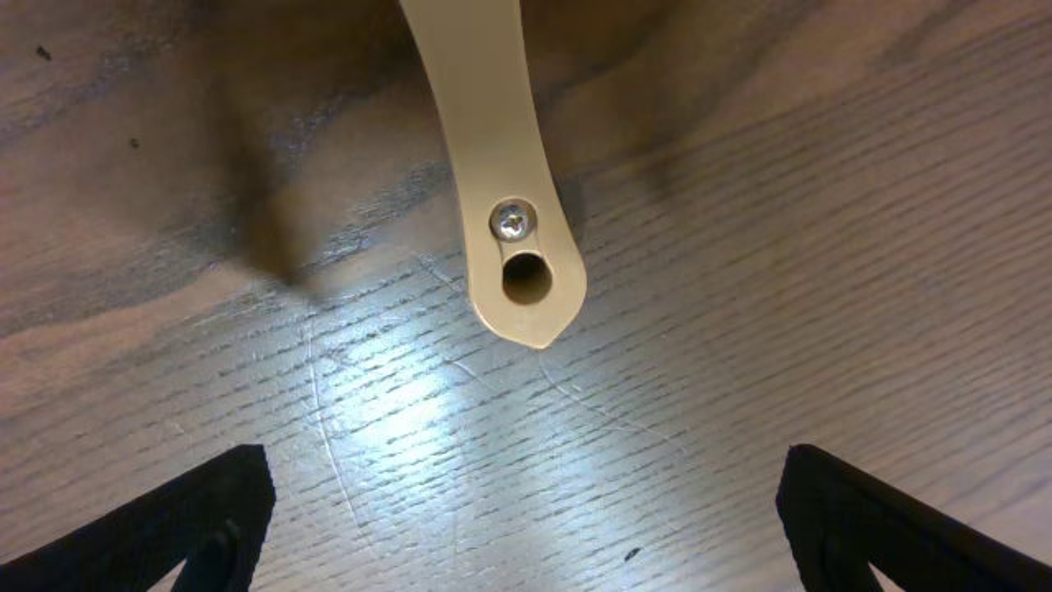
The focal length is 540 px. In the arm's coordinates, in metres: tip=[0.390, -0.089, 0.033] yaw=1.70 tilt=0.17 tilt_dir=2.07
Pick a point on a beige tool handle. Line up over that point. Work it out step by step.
Beige tool handle: pixel (528, 280)
Spot straight below the gripper: (494, 369)
Offset right in the image ≈ 0.007 m
Offset up in the image ≈ 0.028 m
Image right, in the arm's axes = (cos(yaw), sin(yaw)) = (cos(1.70), sin(1.70)) = (-0.129, 0.992)
Image up, in the arm's axes = (-sin(yaw), cos(yaw)) = (-0.992, -0.129)
Move = offset right × image right + offset up × image up = 0.007 × (-0.129, 0.992) + 0.028 × (-0.992, -0.129) = (-0.029, 0.003) m
New position = tip + move = (0.390, -0.089) + (-0.029, 0.003) = (0.361, -0.086) m
Length of the move = √((-0.029)² + 0.003²) = 0.029 m
Lined up before moving (within 0.02 m)? 0.029 ≥ 0.02, so no
